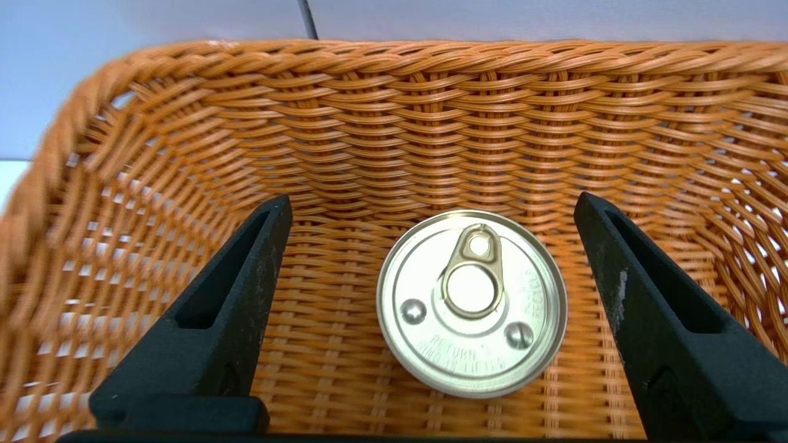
### How wide does the hand have to open to take the small round tin can?
My estimate is 0.068m.

### Can you tell how far the small round tin can is from the camera?
I'd say 0.147m.

